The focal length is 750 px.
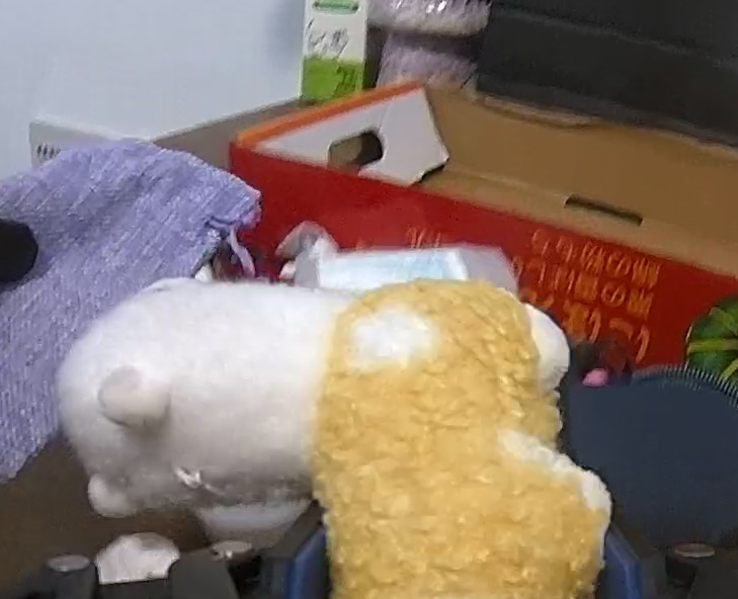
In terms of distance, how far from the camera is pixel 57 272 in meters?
0.232

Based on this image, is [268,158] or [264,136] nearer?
[268,158]

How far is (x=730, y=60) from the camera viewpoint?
0.540 metres

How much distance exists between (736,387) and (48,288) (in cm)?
27.7

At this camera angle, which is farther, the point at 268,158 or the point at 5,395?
the point at 268,158

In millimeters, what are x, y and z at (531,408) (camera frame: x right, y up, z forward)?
(30, -20, 137)

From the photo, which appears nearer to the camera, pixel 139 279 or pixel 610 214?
pixel 139 279

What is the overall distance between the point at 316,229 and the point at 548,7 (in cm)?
37.0

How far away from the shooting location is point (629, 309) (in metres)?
0.321

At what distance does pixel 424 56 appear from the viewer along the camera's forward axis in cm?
71.4

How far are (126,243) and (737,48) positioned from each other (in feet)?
1.664

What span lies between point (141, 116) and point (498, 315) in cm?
112.9

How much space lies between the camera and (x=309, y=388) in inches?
5.77

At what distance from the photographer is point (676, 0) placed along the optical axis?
0.552 m

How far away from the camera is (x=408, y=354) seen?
5.61 inches

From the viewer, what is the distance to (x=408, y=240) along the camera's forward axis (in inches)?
14.53

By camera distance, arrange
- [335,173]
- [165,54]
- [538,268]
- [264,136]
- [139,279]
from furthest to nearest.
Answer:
1. [165,54]
2. [264,136]
3. [335,173]
4. [538,268]
5. [139,279]

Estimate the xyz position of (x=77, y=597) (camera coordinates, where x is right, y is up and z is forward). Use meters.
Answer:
(-0.035, -0.034, 0.079)

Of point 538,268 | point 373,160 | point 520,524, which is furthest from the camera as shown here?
point 373,160

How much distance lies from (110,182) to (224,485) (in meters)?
0.138

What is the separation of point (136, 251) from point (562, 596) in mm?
187

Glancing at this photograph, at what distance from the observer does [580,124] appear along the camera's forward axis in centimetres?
52.9

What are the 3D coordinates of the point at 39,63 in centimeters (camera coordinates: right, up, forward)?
(-63.4, 44.9, 128.8)
